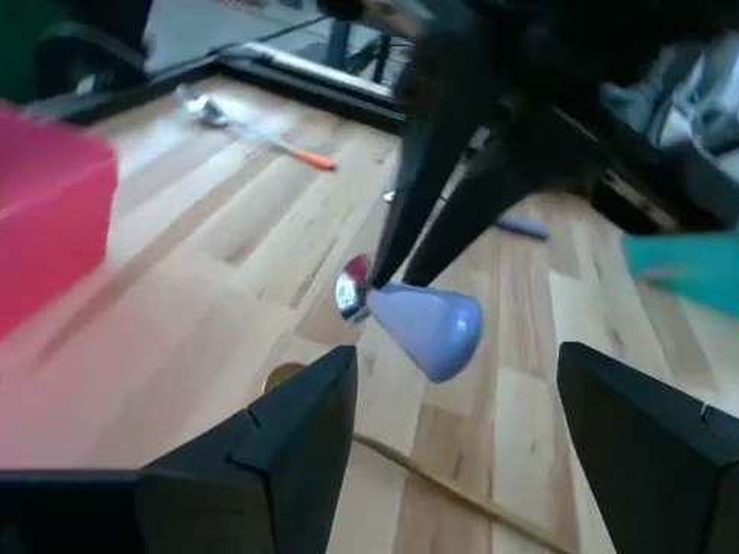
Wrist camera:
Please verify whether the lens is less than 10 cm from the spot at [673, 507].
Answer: yes
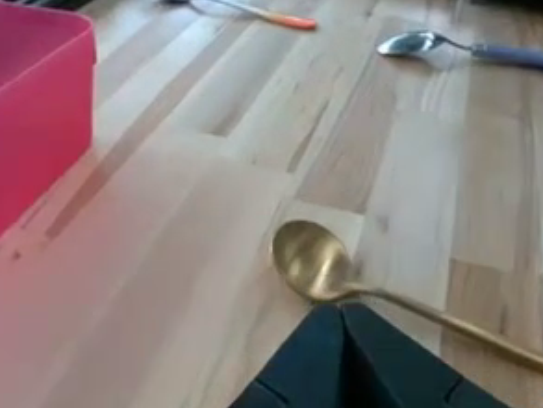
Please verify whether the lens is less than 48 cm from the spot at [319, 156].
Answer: yes
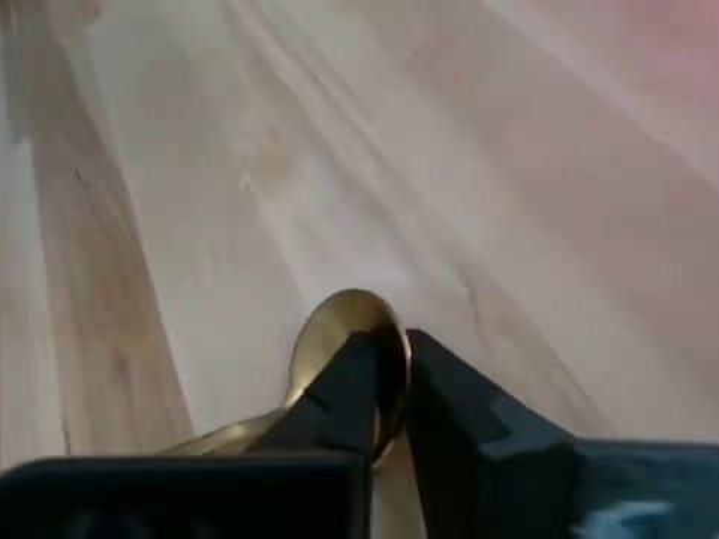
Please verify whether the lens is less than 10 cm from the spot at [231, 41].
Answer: no
